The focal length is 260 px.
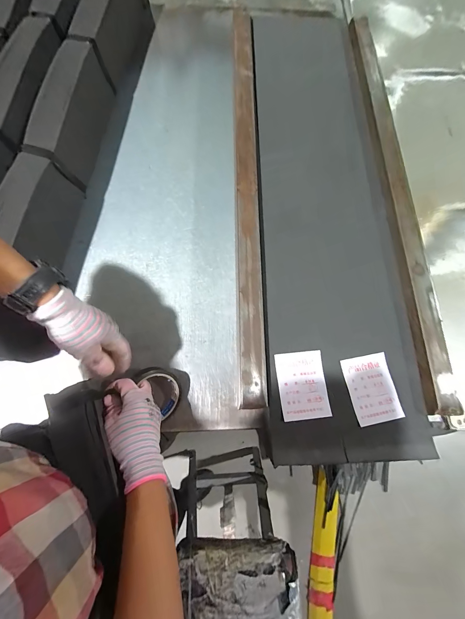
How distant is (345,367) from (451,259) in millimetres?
359

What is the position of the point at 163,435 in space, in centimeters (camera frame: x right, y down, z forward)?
(-24.3, 44.3, 86.9)

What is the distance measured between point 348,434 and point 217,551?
27.7cm

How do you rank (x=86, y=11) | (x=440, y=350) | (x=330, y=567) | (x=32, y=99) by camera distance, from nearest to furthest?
(x=440, y=350)
(x=32, y=99)
(x=86, y=11)
(x=330, y=567)

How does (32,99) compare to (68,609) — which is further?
(32,99)

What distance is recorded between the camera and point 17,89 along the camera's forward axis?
20.09 inches

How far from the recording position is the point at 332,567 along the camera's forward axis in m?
0.985

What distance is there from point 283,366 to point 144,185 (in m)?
0.498

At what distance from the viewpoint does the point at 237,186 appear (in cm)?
49.6

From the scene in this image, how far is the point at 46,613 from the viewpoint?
6.51 inches

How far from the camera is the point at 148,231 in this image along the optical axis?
551 millimetres

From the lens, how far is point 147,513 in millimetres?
277

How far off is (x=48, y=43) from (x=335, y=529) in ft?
5.560

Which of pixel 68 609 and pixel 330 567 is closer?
pixel 68 609

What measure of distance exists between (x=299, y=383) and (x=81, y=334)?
0.318 meters

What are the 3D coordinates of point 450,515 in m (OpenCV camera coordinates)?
(0.950, 0.909, 1.085)

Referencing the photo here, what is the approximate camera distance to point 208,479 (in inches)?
35.39

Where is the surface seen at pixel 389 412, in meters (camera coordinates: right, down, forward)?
(0.246, 0.165, 0.397)

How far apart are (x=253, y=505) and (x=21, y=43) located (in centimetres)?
157.0

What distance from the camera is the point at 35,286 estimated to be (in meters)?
0.270

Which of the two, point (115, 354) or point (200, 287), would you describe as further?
point (200, 287)

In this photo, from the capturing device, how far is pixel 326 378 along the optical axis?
1.356 feet

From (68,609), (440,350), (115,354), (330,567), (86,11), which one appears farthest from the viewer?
(330,567)
